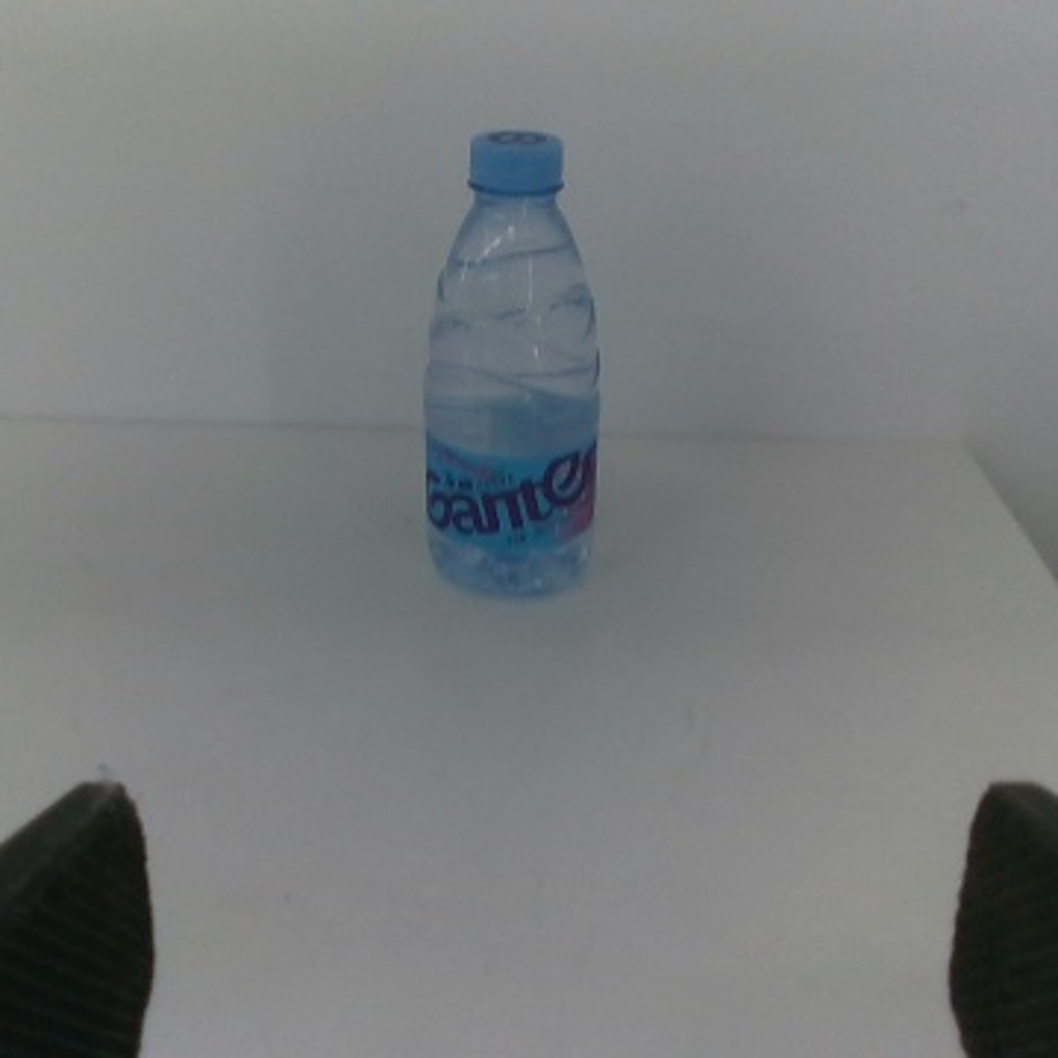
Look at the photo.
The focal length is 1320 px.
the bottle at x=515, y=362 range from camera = 475 mm.
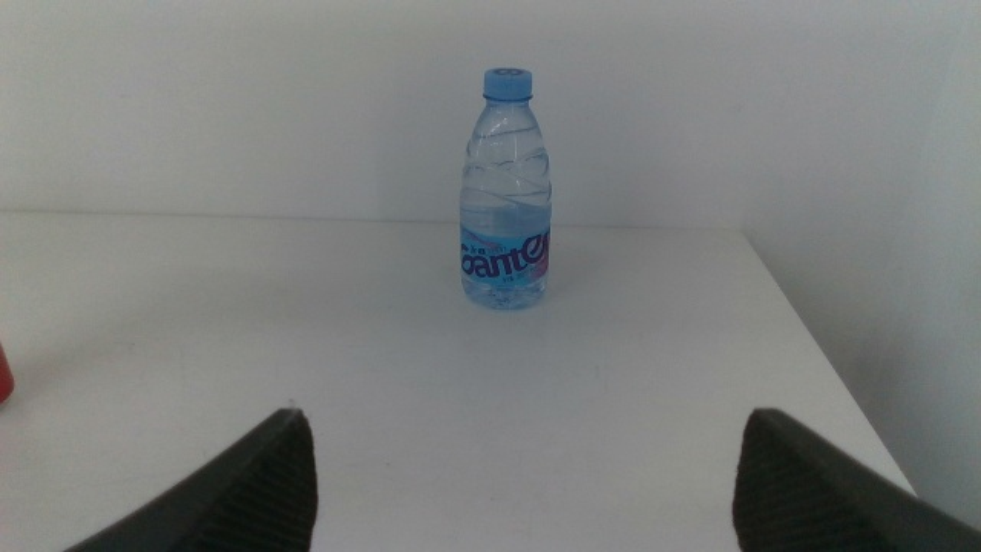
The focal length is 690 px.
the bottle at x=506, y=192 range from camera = 476 mm.
